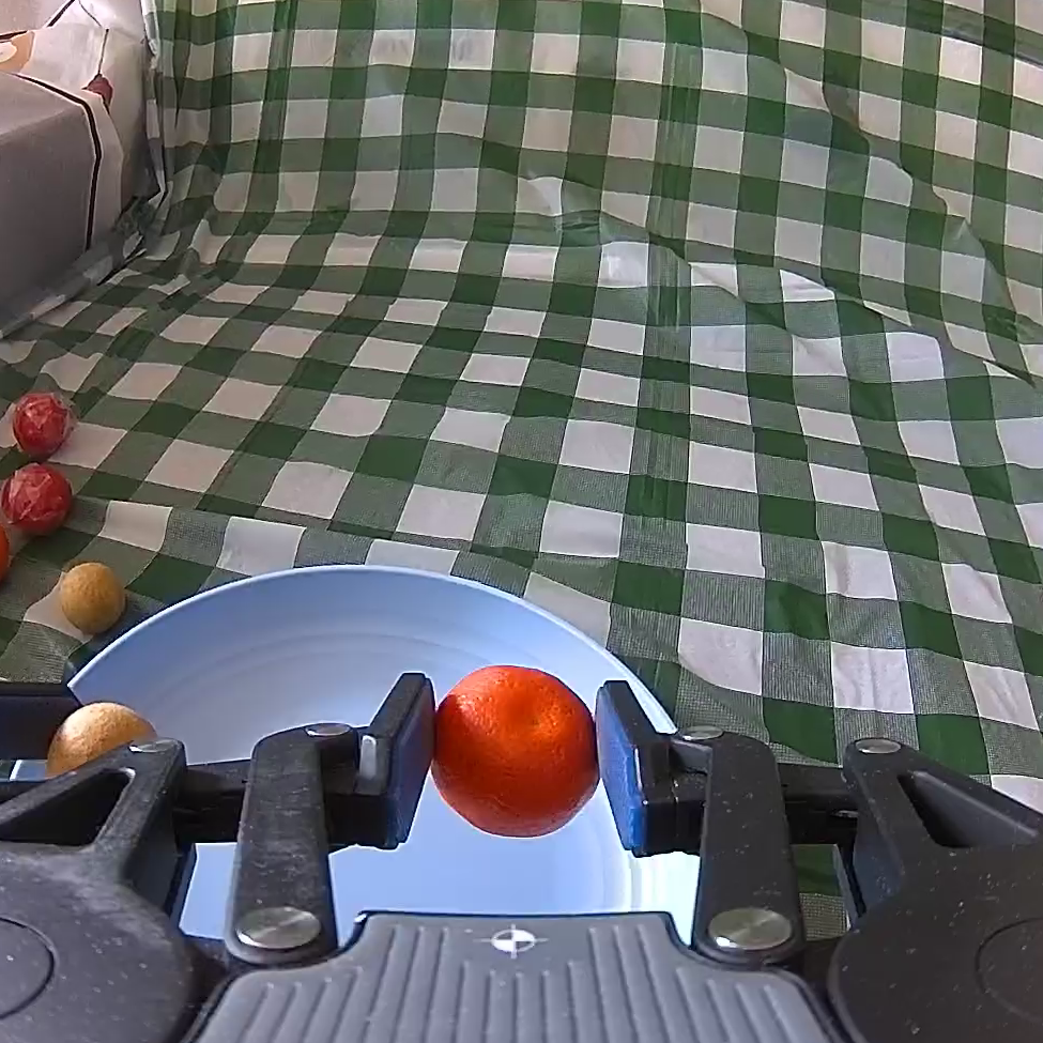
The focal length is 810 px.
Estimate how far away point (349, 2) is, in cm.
52.0
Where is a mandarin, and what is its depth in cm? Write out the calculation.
Position in the image: (515, 749)
Endpoints: (514, 666), (514, 837)
Size in pixels = 837 - 666 = 171 px
True size: about 2.8 cm
Depth = focal length * true size / size in pixels = 810 * 2.8 / 171 = 13.3 cm
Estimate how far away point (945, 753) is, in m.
0.254
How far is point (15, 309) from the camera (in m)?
0.442
